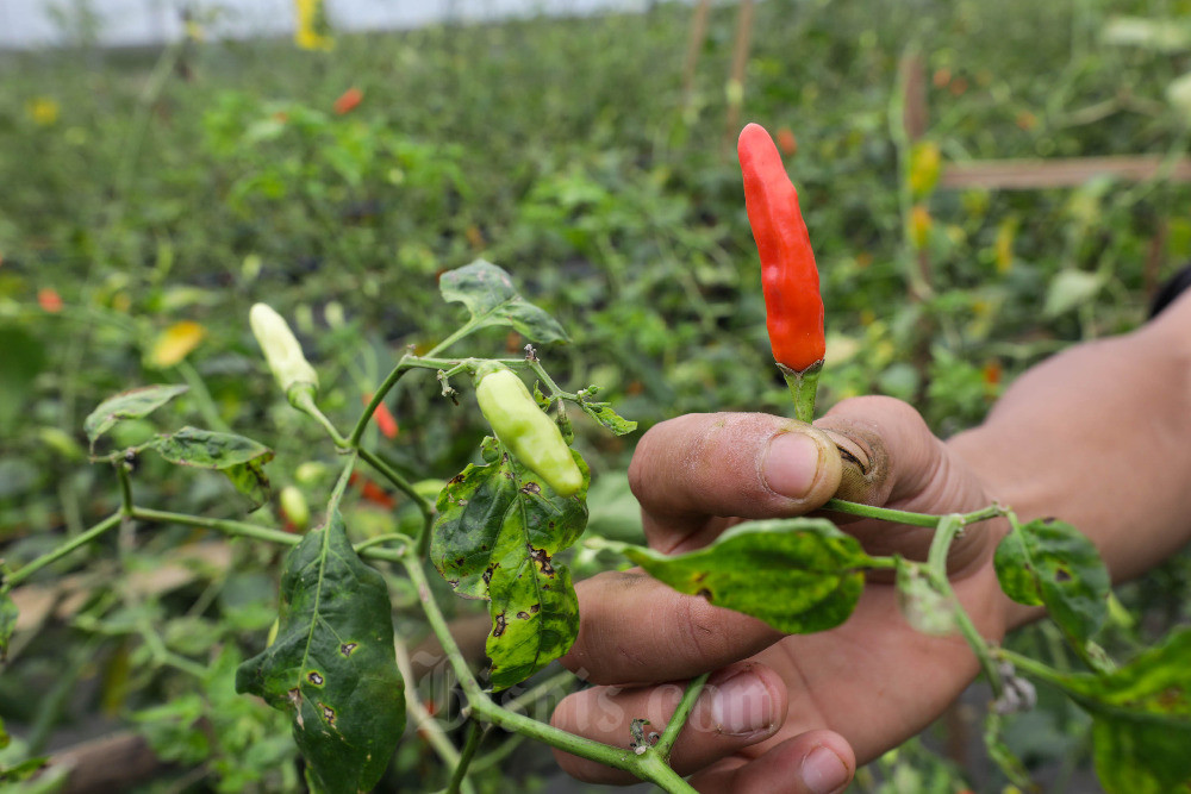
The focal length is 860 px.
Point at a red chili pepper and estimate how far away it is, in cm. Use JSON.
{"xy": [783, 267], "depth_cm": 15.6}
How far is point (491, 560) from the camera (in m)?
0.14
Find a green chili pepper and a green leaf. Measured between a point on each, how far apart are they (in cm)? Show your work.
Green chili pepper: pixel (527, 429), depth ≈ 13.2 cm
Green leaf: pixel (768, 573), depth ≈ 11.9 cm
Difference in the image plane ≈ 4.0 cm
Depth difference = 13.2 − 11.9 = 1.3 cm
Total distance = √(difference in the image plane² + depth difference²) = √(4.0² + 1.3²) = 4.2 cm
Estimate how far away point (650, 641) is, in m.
0.17
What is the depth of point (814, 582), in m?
0.12
